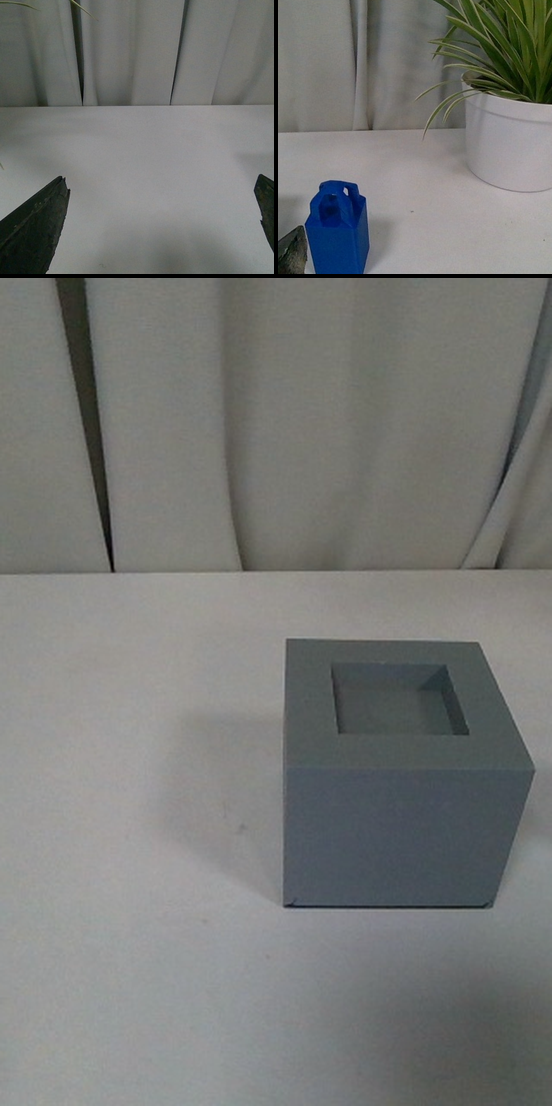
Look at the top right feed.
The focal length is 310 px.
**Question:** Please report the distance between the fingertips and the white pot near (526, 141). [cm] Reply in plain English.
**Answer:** From the end effector fingertips to the white pot near (526, 141) it is 30.1 cm.

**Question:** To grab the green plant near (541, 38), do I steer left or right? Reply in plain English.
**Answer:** The green plant near (541, 38) lies to the gripper's right.

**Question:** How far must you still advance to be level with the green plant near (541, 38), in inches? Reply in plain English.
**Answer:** Along the gripper's pointing direction, the green plant near (541, 38) lies ahead of the fingertips by 11.0 in.

